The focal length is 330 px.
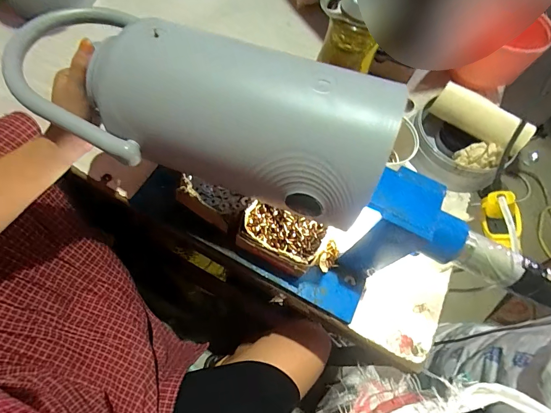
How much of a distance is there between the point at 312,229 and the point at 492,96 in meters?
0.542

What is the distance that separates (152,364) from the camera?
0.517 m

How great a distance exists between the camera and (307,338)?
0.618 m

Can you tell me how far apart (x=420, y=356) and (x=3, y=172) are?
563 mm

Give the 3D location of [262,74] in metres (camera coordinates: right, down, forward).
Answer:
(-0.013, -0.131, 0.326)

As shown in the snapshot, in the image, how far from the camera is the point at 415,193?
35.8 centimetres

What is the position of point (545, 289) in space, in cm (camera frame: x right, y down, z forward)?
(27.0, 8.2, 35.8)

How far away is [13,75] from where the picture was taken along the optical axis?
0.339 m

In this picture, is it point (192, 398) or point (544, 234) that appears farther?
point (544, 234)

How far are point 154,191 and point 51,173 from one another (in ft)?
0.482

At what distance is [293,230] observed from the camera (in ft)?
1.496

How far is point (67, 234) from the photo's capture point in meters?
0.507

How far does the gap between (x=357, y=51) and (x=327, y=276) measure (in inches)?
13.80

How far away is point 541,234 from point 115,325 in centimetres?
163.6

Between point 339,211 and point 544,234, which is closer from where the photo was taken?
point 339,211

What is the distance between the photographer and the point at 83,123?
1.118 ft

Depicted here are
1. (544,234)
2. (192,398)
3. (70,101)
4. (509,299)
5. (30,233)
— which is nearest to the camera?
(70,101)

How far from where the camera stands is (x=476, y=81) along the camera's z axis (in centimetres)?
65.7

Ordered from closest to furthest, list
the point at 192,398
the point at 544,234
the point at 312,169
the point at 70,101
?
the point at 312,169, the point at 70,101, the point at 192,398, the point at 544,234

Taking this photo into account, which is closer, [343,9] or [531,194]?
[343,9]

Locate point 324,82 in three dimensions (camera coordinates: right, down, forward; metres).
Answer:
(0.044, -0.112, 0.304)

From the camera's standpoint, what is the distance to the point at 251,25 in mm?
828

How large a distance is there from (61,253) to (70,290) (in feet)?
0.197
